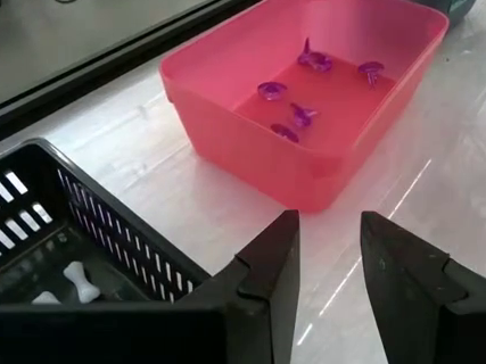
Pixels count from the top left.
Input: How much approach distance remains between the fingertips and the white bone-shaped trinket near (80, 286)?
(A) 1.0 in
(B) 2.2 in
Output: (B)
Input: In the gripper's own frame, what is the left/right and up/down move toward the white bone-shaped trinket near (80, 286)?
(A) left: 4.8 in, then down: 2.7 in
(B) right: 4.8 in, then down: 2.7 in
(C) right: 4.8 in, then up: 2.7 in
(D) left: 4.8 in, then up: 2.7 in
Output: (A)
